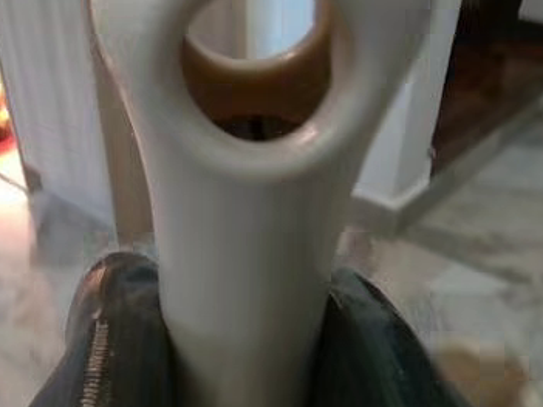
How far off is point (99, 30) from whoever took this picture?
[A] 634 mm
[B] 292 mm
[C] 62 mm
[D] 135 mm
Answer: [C] 62 mm
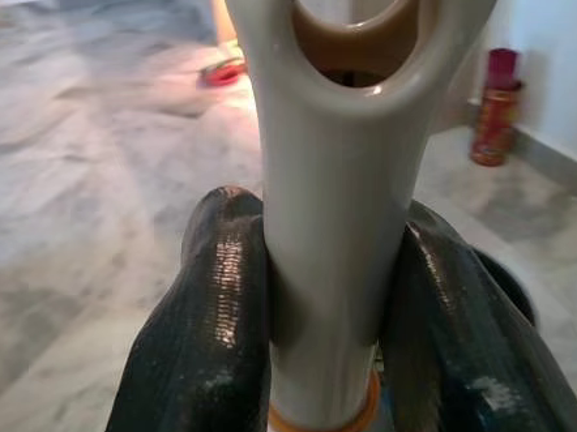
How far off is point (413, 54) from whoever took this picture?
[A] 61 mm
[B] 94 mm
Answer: [A] 61 mm
